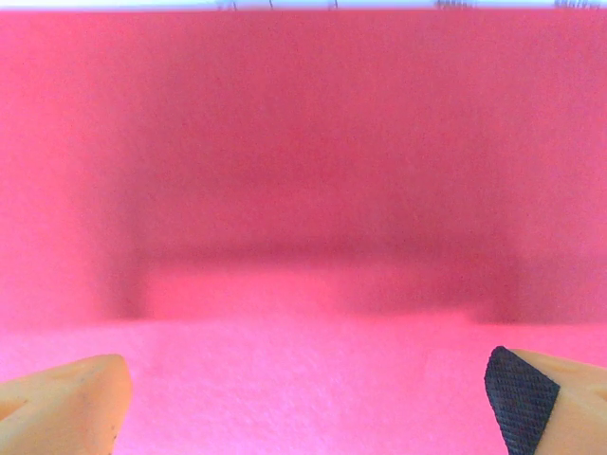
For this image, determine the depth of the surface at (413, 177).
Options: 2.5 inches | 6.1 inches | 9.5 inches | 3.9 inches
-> 3.9 inches
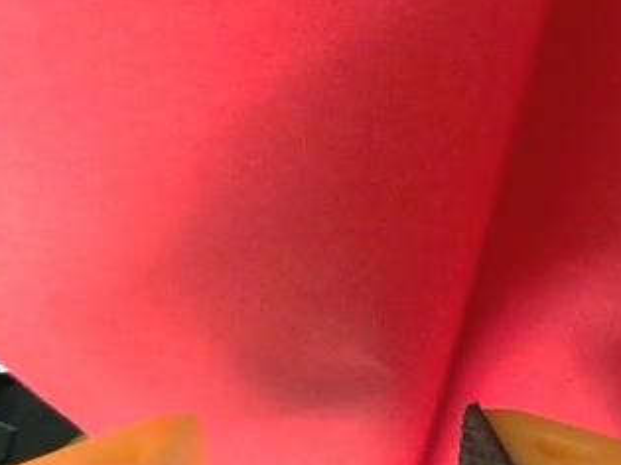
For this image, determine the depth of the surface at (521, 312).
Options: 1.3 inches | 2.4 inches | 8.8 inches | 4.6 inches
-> 4.6 inches
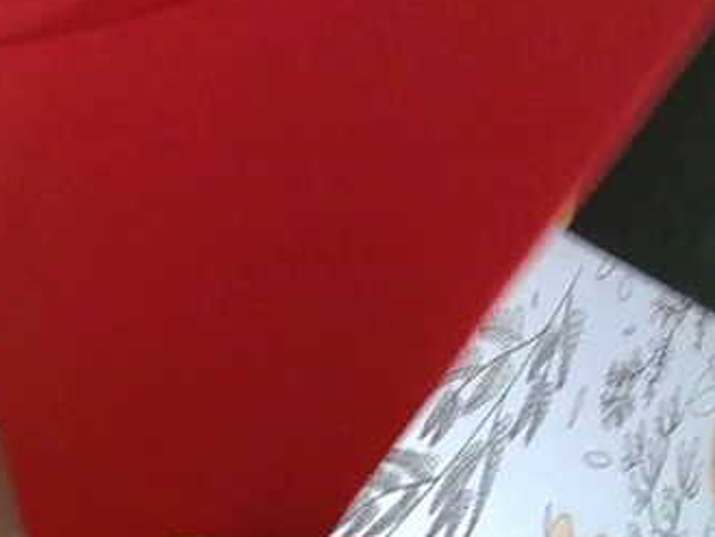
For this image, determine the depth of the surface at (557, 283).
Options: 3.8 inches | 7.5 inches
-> 7.5 inches
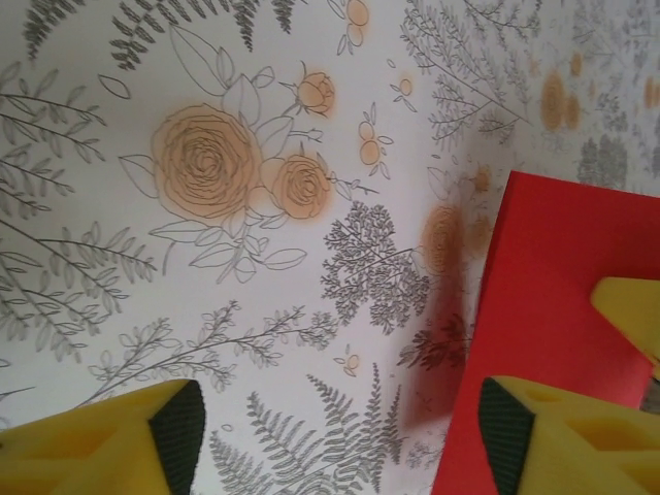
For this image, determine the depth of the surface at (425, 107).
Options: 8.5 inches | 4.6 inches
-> 8.5 inches
